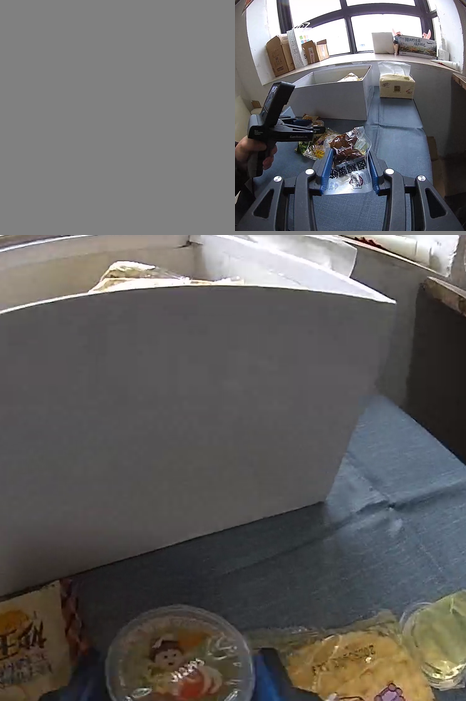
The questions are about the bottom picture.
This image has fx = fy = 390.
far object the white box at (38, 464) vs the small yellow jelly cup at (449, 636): the small yellow jelly cup
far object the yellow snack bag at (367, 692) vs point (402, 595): point (402, 595)
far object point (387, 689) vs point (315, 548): point (315, 548)
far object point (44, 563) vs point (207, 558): point (207, 558)
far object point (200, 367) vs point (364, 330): point (364, 330)
